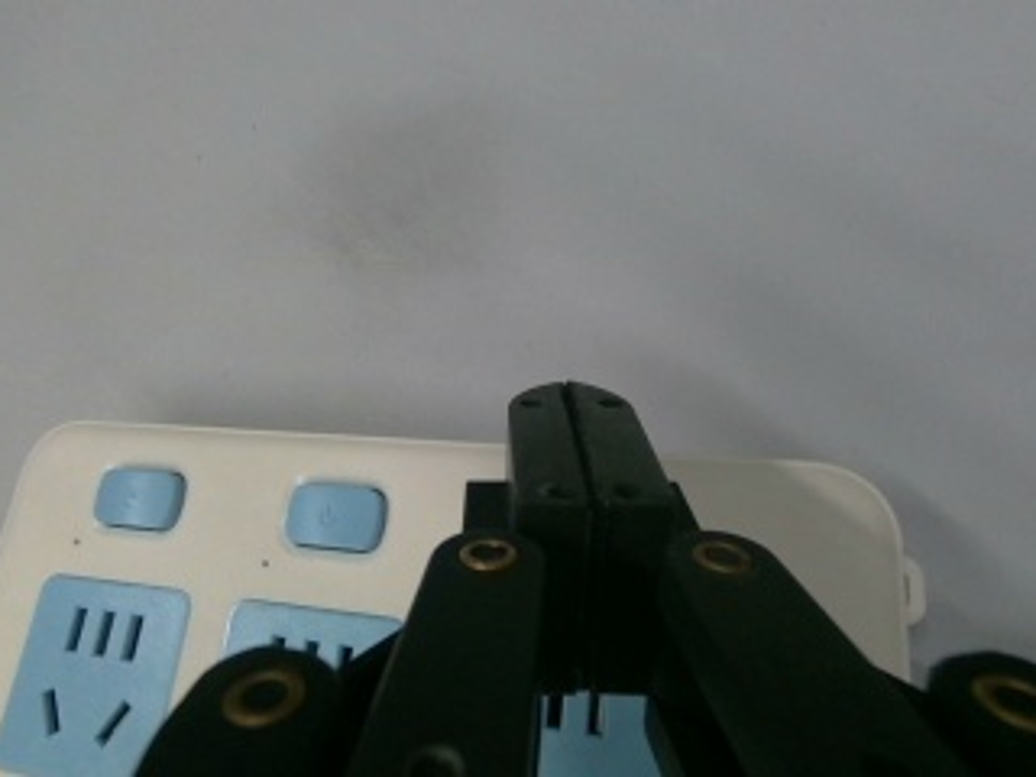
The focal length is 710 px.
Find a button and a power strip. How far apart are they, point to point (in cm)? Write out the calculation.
Button: pixel (338, 509), depth: about 12.7 cm
Power strip: pixel (202, 542), depth: about 13.1 cm
Difference in the image plane: about 2.7 cm
Depth difference = 13.1 - 12.7 = 0.4 cm
Distance = sqrt(difference in the image plane^2 + depth difference^2) = sqrt(2.7^2 + 0.4^2) = 2.7 cm
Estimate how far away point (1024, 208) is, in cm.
14.1
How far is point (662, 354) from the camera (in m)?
0.150
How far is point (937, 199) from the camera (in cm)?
14.6
